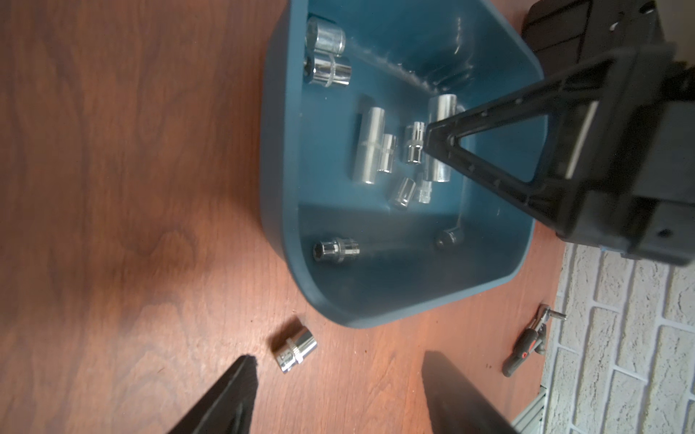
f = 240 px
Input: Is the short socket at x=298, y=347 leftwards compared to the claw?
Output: yep
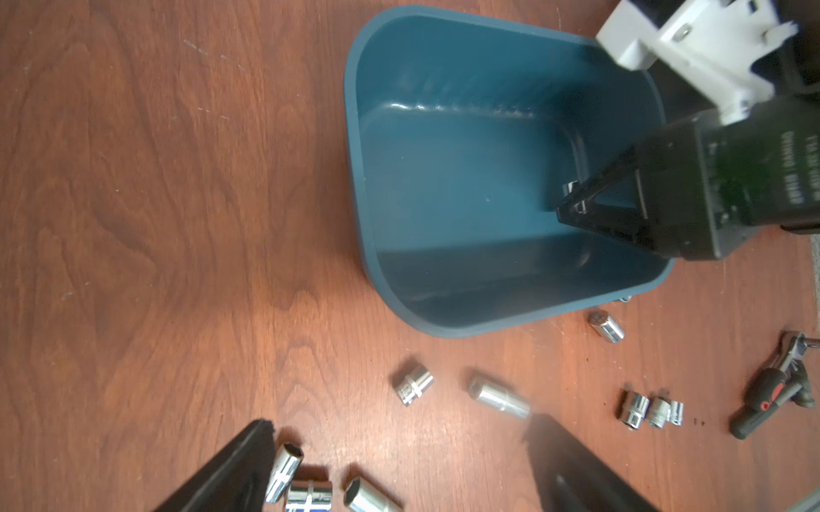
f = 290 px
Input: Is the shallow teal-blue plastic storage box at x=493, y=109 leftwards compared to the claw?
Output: nope
